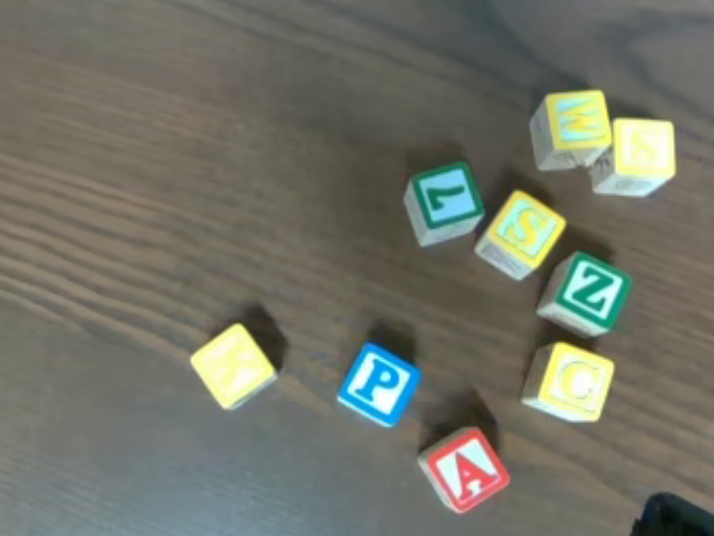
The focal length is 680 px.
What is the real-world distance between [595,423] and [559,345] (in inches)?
2.12

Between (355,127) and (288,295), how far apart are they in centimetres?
10.3

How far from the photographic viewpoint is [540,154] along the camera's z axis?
1.237 ft

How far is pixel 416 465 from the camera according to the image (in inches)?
13.57

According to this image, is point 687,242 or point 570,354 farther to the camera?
point 687,242

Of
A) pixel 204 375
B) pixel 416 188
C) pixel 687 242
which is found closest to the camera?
pixel 204 375

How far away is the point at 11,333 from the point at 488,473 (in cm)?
25.4

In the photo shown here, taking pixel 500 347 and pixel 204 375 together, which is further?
pixel 500 347

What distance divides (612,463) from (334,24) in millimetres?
283

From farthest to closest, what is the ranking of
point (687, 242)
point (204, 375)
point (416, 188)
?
1. point (687, 242)
2. point (416, 188)
3. point (204, 375)

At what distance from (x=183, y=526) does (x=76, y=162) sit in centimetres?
20.6

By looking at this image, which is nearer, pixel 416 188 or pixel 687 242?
pixel 416 188

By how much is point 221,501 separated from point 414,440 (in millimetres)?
102

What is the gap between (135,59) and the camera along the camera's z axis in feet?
1.280

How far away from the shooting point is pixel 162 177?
37.4 centimetres

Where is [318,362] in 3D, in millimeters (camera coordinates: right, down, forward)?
(-21, 49, 354)

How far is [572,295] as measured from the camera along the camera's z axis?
33.8 cm

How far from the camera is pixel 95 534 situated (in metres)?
0.328

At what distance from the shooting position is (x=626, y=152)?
0.357m

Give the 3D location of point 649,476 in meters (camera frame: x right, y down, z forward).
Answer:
(0.146, 0.105, 0.349)

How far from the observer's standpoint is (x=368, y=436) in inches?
13.65

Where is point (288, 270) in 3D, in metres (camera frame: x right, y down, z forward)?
(-0.037, 0.001, 0.365)

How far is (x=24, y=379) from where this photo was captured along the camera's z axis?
34.4 centimetres
